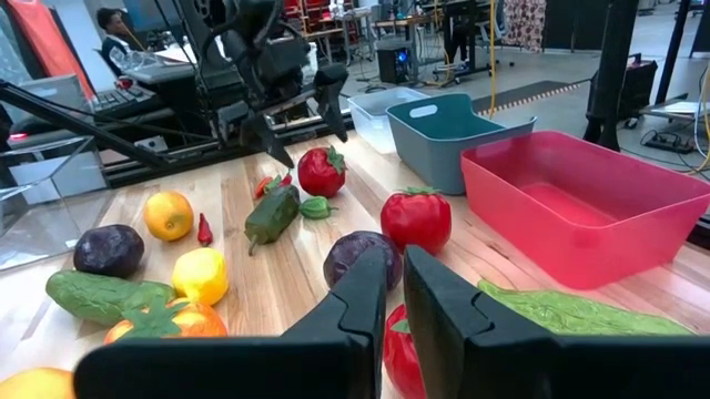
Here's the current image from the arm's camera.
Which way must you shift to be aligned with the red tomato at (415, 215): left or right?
right
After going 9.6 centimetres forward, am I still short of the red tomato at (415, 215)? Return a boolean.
True
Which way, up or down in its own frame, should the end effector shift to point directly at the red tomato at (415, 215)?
Down
